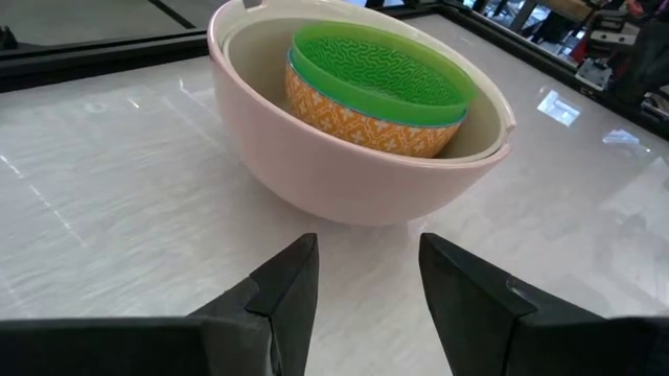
Let me know the depth of the bright green bowl located at (376, 63). In millimeters, please.
266
Determine whether the cream-white outer bowl located at (345, 178) or the point at (434, 42) is closer to the camera.
cream-white outer bowl located at (345, 178)
please estimate depth for the point at (404, 27)
In millimeters, please.
263
Who's farther from the camera here, the point at (167, 34) or the point at (338, 29)?
point at (167, 34)
What is the distance between the camera and the point at (214, 344)? In millimeters, please.
39
distance from camera to the point at (236, 173)? In millimeters, please.
262
